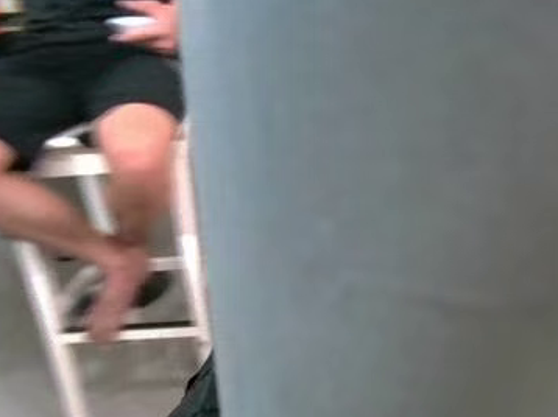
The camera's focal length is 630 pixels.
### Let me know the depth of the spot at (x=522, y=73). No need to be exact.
4 cm

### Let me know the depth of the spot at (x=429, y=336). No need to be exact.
5 cm

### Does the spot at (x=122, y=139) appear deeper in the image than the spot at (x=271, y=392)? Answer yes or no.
Yes

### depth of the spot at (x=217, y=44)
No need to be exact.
5 cm

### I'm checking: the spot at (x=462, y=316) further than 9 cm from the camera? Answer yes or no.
No

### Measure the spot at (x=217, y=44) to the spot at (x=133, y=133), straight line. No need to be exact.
105 cm

